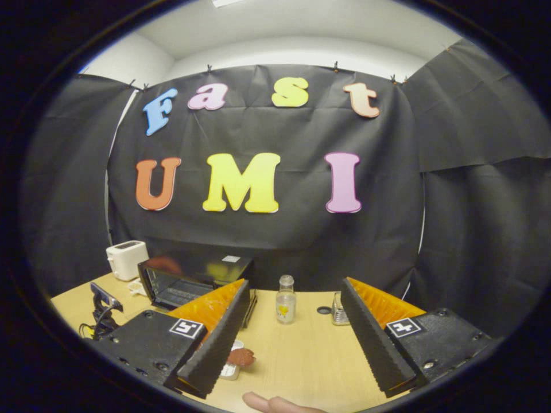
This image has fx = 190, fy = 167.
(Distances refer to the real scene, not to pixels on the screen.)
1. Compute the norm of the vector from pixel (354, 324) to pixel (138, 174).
In the real scene, pixel (354, 324) and pixel (138, 174) are separated by 110.1 cm, point to point.
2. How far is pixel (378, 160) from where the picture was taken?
Measured from the camera, pixel (378, 160) is 75.1 cm away.
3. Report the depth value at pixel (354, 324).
The picture puts pixel (354, 324) at a depth of 9.0 cm.
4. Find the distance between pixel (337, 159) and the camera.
The z-distance from the camera to pixel (337, 159) is 76.9 cm.
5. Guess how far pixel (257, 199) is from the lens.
Measured from the camera, pixel (257, 199) is 79.9 cm away.
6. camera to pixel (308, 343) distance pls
Pixel (308, 343) sits 37.5 cm from the camera.
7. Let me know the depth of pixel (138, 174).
From where the picture was taken, pixel (138, 174) is about 78.6 cm away.
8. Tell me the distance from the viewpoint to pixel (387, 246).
Relative to the camera, pixel (387, 246) sits at a depth of 73.4 cm.
